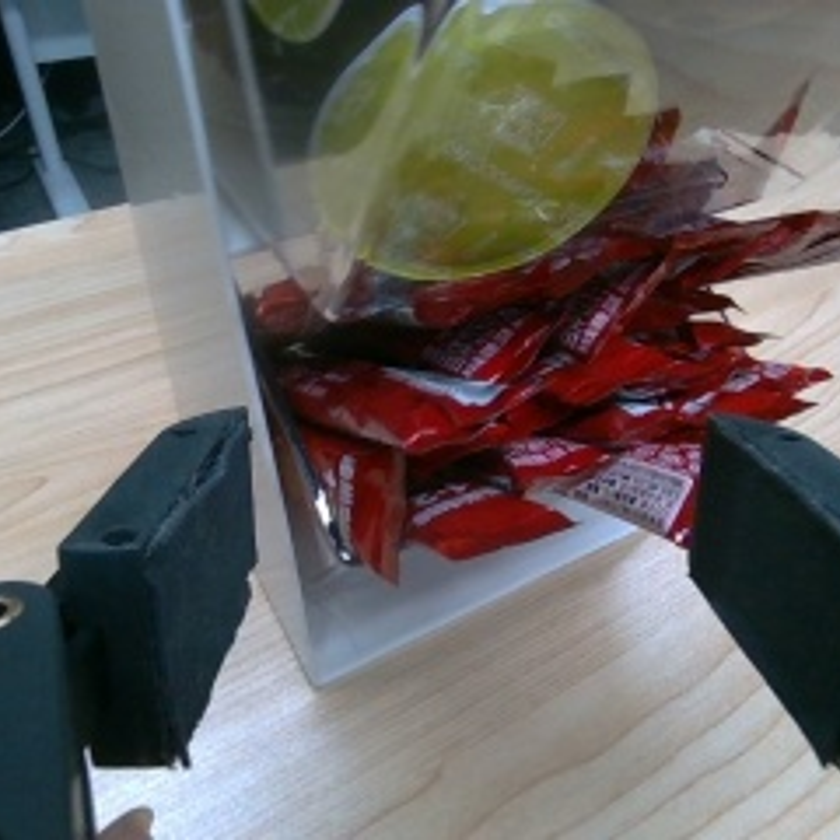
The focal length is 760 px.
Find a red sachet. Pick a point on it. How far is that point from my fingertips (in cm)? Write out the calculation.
Where the fingertips would meet: at (468, 464), depth ~ 11.2 cm
Red sachet: at (474, 519), depth ~ 14.7 cm
Forward = object depth - fingertip depth = 14.7 - 11.2 = 3.5 cm
Right of the fingertips ~ 0.4 cm
Down from the fingertips ~ 1.3 cm
Straight-line distance = sqrt(forward**2 + right**2 + down**2) = sqrt(3.5**2 + 0.4**2 + 1.3**2) = 3.8 cm
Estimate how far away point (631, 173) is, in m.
0.129
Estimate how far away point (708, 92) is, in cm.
11.8
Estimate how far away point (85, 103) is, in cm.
181.4
